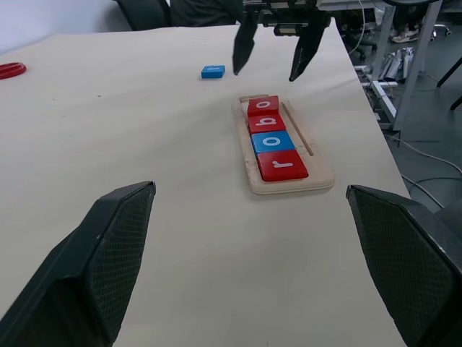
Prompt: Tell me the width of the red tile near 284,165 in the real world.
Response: Somewhere near 1.4 in.

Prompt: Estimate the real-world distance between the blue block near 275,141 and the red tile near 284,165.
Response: approx 1.5 in

